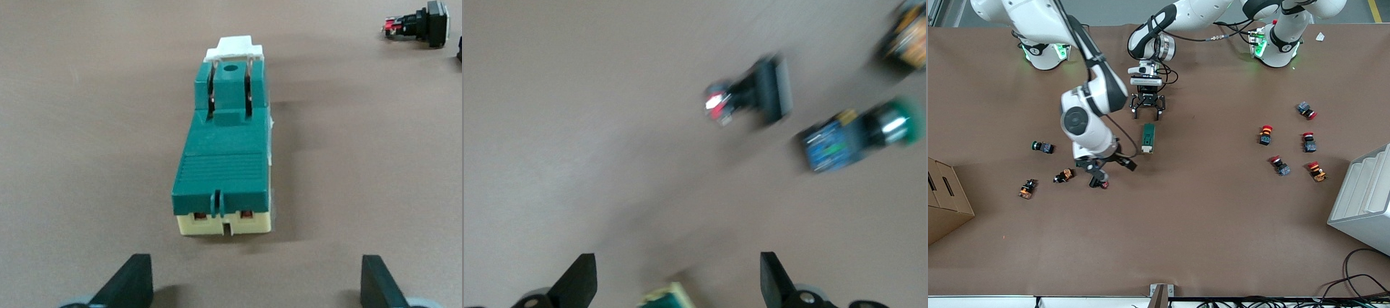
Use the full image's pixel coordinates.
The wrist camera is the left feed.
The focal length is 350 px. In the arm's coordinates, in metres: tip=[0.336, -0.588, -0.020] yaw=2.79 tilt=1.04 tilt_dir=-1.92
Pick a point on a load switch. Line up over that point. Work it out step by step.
Load switch: at (225, 150)
Where the gripper would land: (256, 276)
Error right in the picture ≈ -0.014 m
Error up in the picture ≈ 0.045 m
Picture right, in the arm's axes = (cos(yaw), sin(yaw)) = (cos(2.79), sin(2.79)) = (-0.939, 0.344)
Picture up, in the arm's axes = (-sin(yaw), cos(yaw)) = (-0.344, -0.939)
Move = error right × picture right + error up × picture up = -0.014 × (-0.939, 0.344) + 0.045 × (-0.344, -0.939) = (-0.002, -0.047) m
Target = tip + move = (0.336, -0.588) + (-0.002, -0.047) = (0.334, -0.635) m
Length of the move = √((-0.002)² + (-0.047)²) = 0.047 m
Lined up before the move (within 0.02 m)? 0.047 ≥ 0.02, so no
